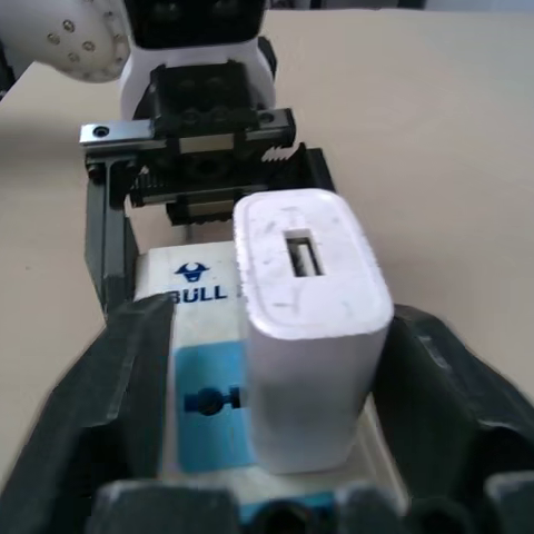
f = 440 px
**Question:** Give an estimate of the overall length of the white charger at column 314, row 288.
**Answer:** It measures roughly 61 millimeters.

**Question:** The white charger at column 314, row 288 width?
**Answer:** That'd be about 25 millimeters.

